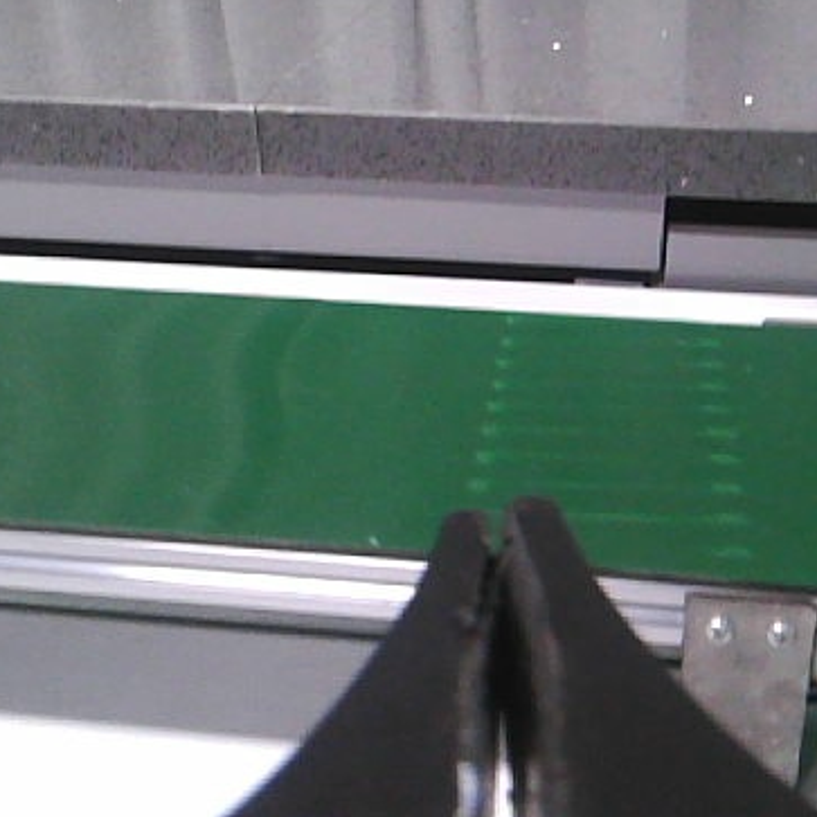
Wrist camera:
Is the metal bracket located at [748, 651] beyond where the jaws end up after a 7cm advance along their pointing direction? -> Yes
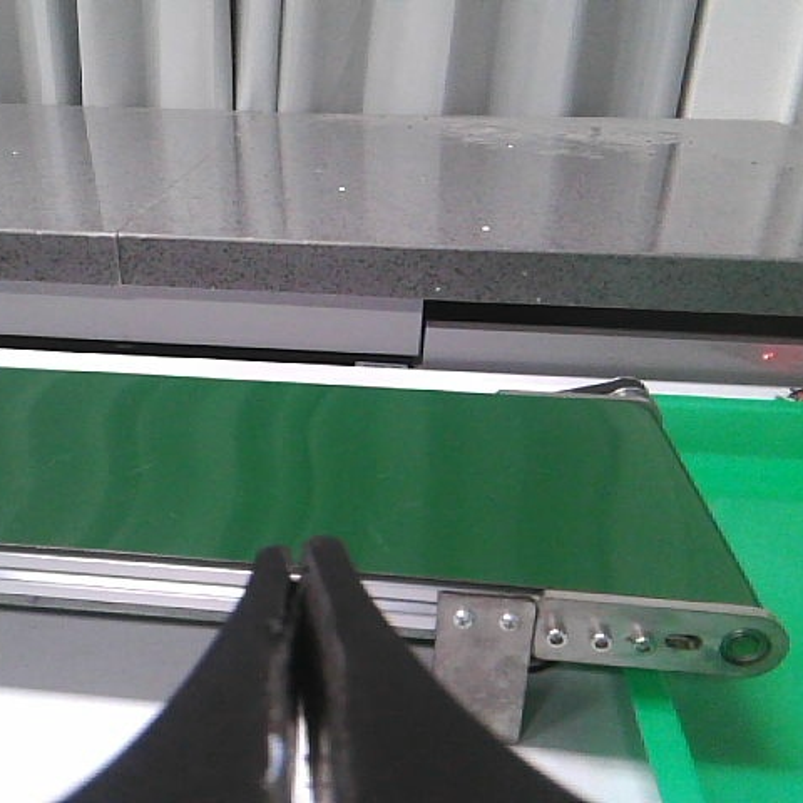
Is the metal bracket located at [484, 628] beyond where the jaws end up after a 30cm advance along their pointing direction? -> No
